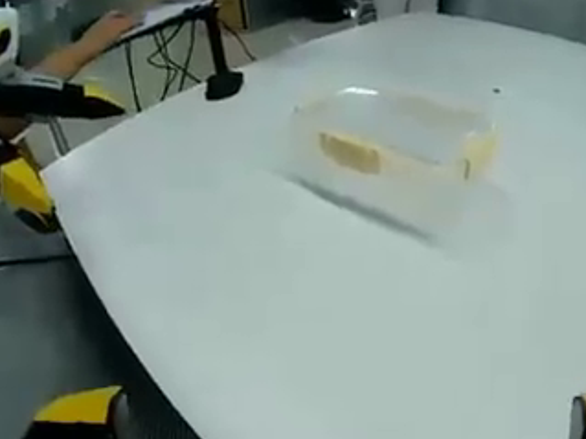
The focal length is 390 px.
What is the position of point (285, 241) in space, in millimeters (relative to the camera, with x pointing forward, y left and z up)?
(333, 6, -19)

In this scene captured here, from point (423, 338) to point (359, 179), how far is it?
0.195 m

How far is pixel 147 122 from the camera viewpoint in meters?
0.613

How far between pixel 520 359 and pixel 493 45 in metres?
0.809

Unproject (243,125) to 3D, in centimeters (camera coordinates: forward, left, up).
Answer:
(53.0, 7.1, 13.0)

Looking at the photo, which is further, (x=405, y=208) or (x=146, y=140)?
(x=146, y=140)

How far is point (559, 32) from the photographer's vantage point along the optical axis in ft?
2.753

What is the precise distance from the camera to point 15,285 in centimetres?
27.2

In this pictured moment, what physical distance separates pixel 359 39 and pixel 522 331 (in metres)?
0.807

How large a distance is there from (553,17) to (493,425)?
1165 millimetres

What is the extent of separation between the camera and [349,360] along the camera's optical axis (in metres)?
0.235

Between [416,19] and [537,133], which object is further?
[416,19]

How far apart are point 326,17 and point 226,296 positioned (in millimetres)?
4896

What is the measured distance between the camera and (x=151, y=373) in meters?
0.246

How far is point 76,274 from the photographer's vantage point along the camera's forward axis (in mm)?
360

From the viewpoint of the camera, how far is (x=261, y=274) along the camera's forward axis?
306 mm

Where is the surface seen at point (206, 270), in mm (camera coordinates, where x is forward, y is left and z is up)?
(318, 73, -43)

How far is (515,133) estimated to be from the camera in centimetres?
42.3

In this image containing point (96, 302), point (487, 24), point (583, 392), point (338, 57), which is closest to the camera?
point (583, 392)

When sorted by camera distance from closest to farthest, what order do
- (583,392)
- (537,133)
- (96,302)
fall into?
1. (583,392)
2. (96,302)
3. (537,133)

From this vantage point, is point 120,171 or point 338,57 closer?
point 120,171

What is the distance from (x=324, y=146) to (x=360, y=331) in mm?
162

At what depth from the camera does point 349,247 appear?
316 millimetres
